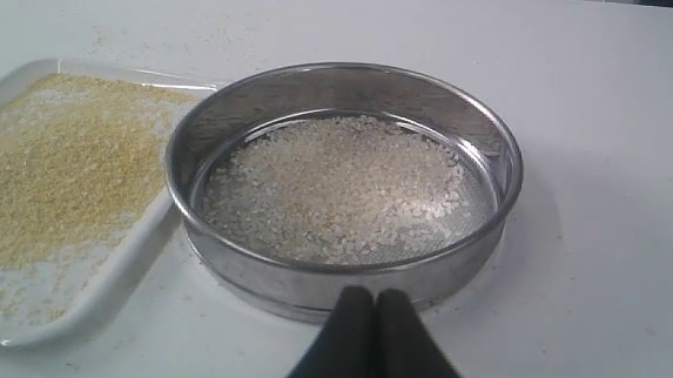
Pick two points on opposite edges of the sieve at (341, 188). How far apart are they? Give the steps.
Actual span ~ 19.3 cm
Opposite edges: (177, 207), (521, 168)
Span in pixels = sqrt((521 - 177)**2 + (207 - 168)**2) = 346 px
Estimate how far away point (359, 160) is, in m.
0.412
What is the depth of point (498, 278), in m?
0.341
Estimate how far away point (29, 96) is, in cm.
45.9
